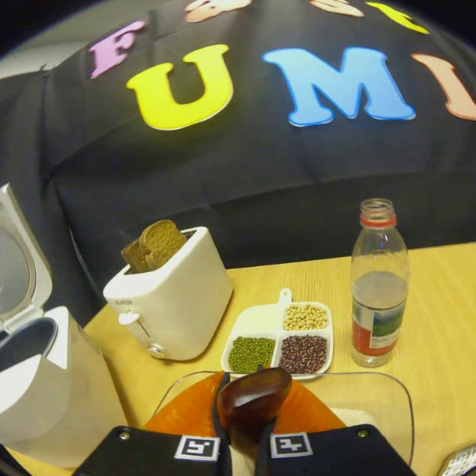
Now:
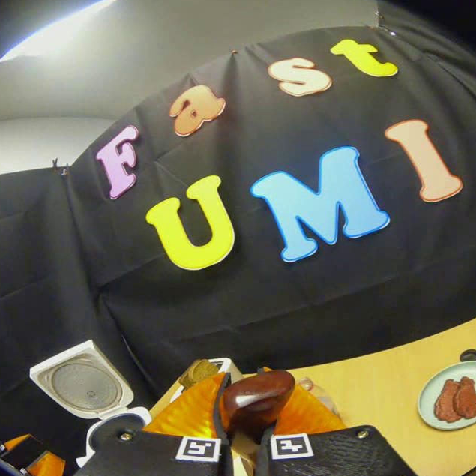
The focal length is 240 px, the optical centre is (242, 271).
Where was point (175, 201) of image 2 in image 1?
[167, 65]
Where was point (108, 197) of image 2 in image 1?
[88, 77]
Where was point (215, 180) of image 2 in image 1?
[221, 47]
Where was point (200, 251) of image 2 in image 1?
[185, 109]
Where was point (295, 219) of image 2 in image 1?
[311, 86]
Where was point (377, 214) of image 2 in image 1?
[402, 106]
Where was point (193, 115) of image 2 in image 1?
[210, 8]
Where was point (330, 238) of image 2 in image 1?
[350, 112]
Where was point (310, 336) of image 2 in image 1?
[309, 225]
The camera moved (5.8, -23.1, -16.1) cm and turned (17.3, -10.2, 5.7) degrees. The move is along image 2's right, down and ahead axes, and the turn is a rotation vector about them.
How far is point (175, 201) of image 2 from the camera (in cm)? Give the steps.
In image 1: (167, 65)
Lens distortion: too large to triangulate
Estimated depth ≈ 81.3 cm
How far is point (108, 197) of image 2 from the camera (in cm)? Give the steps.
In image 1: (88, 77)
Lens distortion: too large to triangulate
Estimated depth ≈ 94.3 cm
